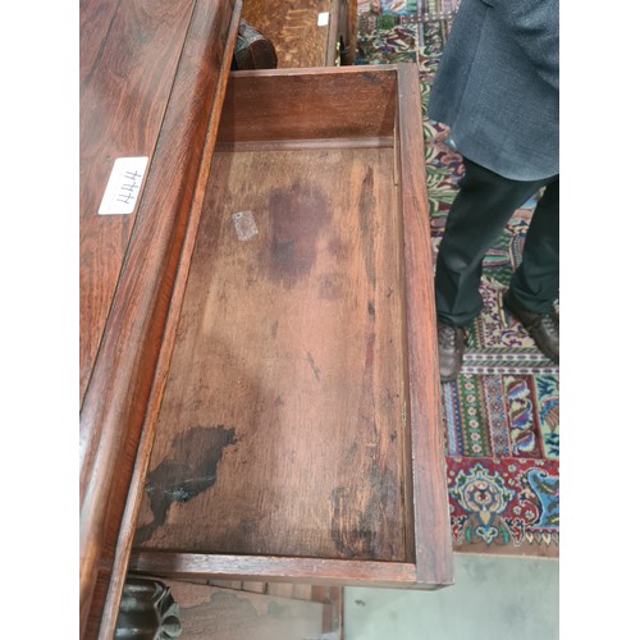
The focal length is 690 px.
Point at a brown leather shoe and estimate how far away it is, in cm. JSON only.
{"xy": [538, 327], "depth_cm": 198.9}
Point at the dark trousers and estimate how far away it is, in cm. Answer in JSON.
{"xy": [484, 232], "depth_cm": 154.8}
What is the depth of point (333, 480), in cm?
122.0
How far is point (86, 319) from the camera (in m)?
0.931
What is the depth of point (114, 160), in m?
1.042
